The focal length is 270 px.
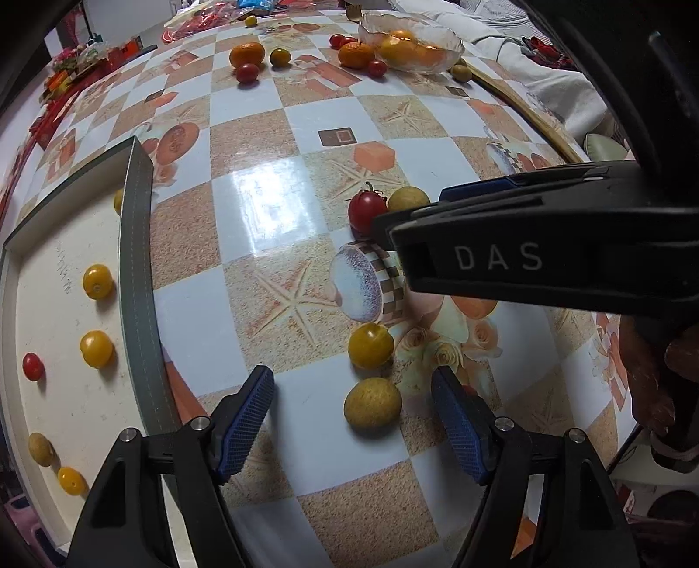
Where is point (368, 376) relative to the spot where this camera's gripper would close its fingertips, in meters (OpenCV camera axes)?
(0.008, 0.005, 0.001)

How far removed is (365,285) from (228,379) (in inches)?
3.45

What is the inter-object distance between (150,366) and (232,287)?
62 mm

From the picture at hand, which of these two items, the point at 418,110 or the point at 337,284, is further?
the point at 418,110

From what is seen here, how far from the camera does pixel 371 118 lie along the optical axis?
7.19 inches

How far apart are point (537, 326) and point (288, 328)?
158mm

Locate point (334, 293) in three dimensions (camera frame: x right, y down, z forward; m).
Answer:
(-0.009, -0.002, 0.141)

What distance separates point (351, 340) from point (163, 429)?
0.334ft

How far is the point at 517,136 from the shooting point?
0.21 meters

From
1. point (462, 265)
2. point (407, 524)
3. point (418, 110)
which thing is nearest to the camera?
point (462, 265)

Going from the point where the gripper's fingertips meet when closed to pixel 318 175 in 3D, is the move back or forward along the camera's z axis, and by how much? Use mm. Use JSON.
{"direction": "forward", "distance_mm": 30}

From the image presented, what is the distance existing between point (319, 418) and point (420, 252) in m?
0.10

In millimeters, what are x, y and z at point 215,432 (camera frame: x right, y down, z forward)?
(-44, 43, 70)

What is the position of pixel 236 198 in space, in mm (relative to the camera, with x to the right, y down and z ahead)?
(-73, -63, 150)

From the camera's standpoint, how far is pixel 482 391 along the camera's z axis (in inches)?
5.35

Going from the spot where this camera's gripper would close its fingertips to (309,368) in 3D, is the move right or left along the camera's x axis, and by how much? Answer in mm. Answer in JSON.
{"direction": "left", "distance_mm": 21}

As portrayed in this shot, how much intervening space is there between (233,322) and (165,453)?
0.08 metres

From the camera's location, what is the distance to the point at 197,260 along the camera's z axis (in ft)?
0.45

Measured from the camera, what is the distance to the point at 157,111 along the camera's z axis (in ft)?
0.56

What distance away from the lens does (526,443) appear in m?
0.06

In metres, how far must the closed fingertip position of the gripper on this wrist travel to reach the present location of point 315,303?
0.04

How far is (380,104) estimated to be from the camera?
19.0 centimetres

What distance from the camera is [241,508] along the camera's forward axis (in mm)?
103

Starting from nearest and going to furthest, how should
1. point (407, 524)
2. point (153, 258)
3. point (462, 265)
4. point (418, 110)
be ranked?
point (462, 265) → point (407, 524) → point (153, 258) → point (418, 110)

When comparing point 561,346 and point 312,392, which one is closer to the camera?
point 312,392

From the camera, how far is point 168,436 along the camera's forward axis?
6.8cm
